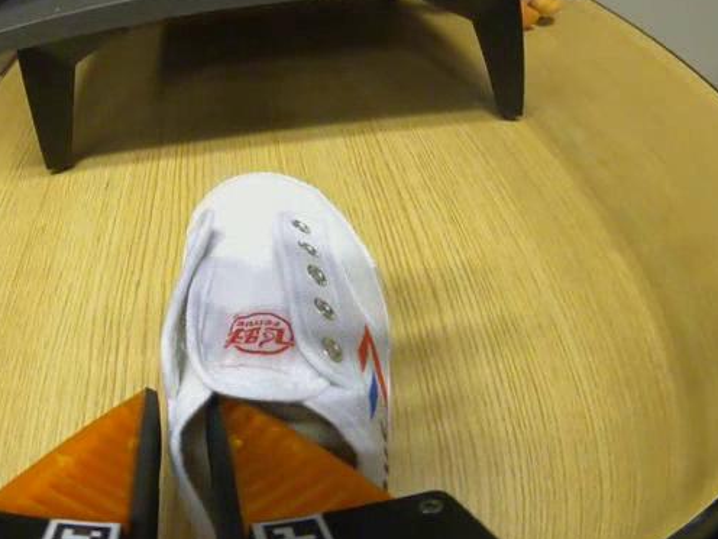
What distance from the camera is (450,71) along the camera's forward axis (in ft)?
1.091

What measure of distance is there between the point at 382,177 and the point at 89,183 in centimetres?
17.8

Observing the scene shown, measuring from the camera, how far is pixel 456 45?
0.357 meters

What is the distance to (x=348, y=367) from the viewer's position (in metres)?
0.141

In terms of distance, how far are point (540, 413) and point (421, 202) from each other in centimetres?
13.6

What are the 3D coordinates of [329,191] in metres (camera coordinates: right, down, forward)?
(-0.015, -0.047, 0.252)

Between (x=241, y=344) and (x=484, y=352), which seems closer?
(x=241, y=344)

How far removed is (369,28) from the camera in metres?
0.373

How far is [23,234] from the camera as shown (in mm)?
223

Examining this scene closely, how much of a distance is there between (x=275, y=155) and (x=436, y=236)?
0.109 m

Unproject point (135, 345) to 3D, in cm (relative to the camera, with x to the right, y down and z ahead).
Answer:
(-9.5, 4.1, 19.0)

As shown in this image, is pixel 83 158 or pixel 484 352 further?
pixel 83 158

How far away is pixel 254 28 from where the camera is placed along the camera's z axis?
0.379 metres

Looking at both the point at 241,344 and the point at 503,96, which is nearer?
the point at 241,344

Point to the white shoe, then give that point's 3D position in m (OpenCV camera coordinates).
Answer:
[280, 319], at (-0.023, 0.017, 0.138)

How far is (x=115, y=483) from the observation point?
0.089m

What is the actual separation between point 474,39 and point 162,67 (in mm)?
275

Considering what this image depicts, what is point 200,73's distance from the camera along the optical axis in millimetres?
327
